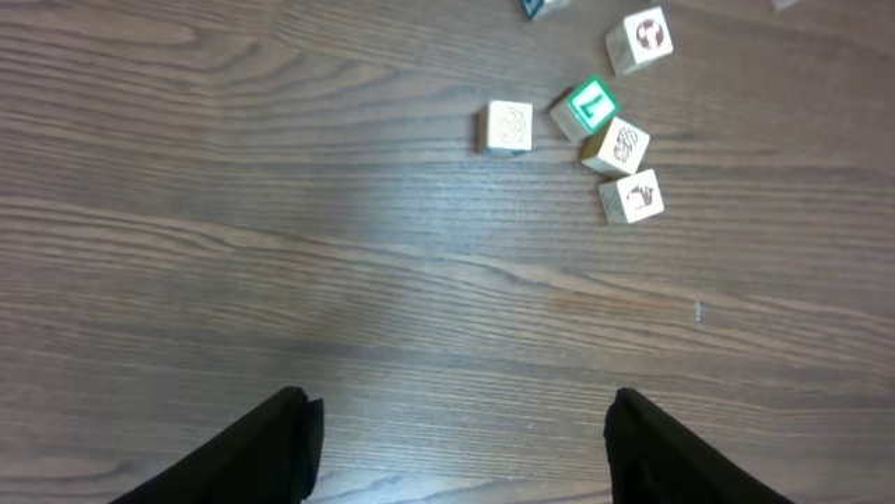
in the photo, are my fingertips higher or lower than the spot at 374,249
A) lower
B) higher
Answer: A
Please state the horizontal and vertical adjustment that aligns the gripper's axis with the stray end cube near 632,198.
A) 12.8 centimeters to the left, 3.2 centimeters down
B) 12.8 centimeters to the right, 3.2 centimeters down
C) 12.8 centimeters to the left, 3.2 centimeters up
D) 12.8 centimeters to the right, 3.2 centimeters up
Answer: B
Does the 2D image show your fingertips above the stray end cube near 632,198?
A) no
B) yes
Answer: A
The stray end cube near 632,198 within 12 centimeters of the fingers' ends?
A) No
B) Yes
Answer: A
